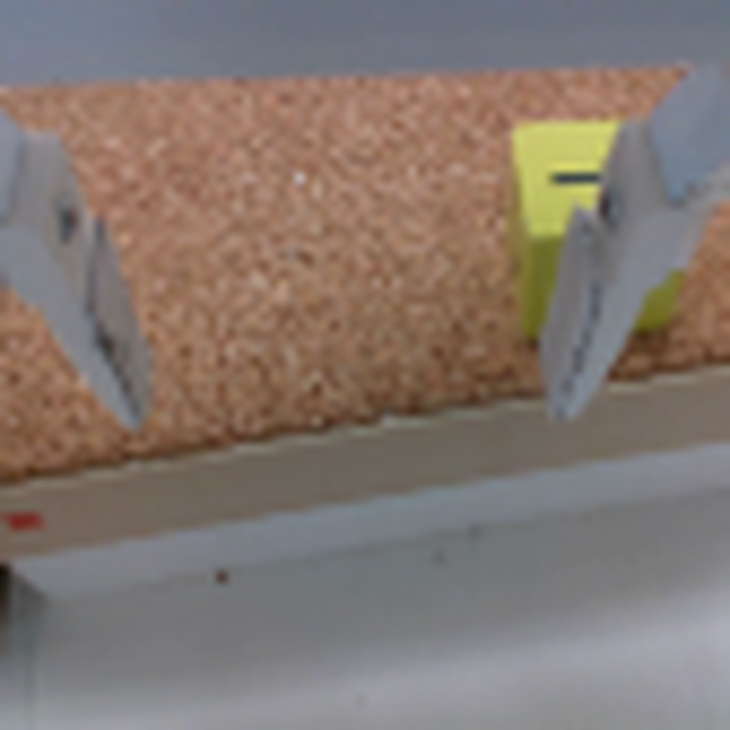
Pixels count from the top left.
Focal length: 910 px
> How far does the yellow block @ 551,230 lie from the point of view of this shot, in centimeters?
Close to 19 centimeters.
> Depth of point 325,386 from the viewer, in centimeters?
22 centimeters, roughly.
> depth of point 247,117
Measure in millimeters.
269 millimeters from the camera.
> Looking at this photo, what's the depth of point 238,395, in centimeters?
About 22 centimeters from the camera.
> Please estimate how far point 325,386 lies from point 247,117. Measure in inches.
Best guess: 4 inches.
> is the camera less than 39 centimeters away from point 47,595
yes
